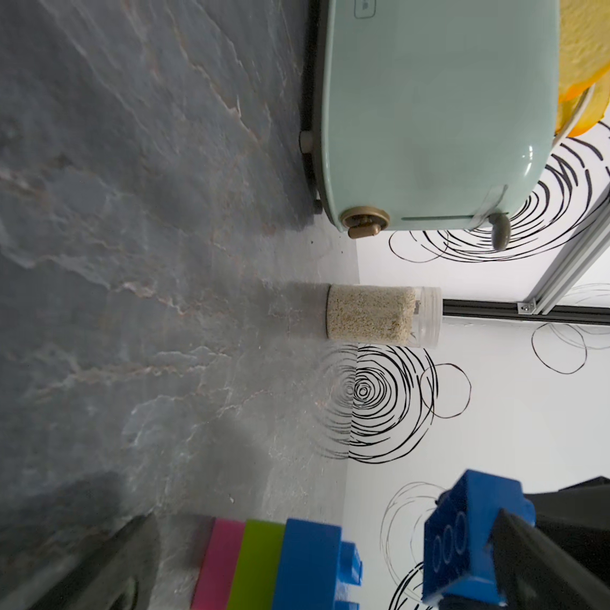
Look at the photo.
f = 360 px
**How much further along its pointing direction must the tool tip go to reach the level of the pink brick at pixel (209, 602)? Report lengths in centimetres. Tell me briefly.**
About 1.7 cm.

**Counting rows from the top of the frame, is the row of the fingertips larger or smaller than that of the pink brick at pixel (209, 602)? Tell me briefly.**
The row number is smaller for the fingertips.

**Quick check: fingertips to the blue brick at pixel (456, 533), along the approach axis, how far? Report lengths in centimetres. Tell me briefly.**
Looks like 1.9 cm.

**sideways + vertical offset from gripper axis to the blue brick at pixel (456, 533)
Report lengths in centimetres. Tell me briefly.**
Jog 4.6 cm right and 2.8 cm down.

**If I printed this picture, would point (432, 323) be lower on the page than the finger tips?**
No.

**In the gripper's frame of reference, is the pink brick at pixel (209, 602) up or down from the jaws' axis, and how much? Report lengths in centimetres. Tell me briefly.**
It's 6.5 cm down.

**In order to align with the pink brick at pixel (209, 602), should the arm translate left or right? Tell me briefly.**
Pretty sure it's left.

